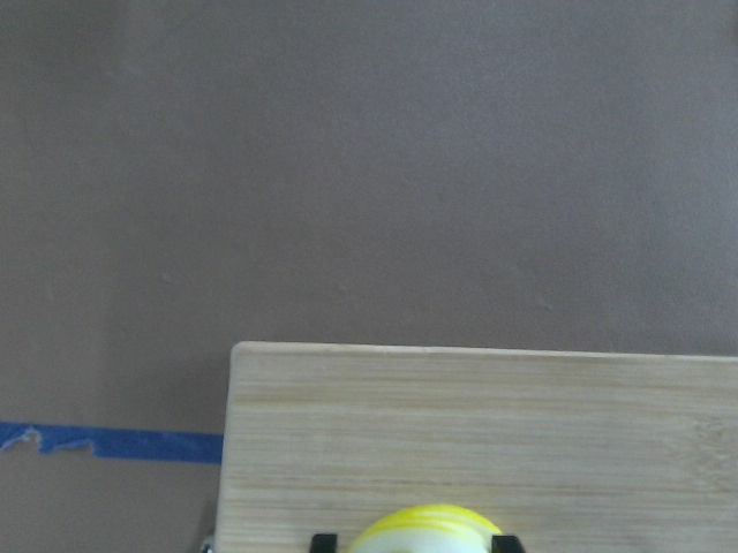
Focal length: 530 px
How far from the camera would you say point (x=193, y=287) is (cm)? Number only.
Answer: 20.0
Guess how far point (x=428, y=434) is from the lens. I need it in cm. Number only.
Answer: 17.2
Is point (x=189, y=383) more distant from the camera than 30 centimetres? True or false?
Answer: False
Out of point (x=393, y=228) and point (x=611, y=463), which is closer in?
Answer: point (x=611, y=463)
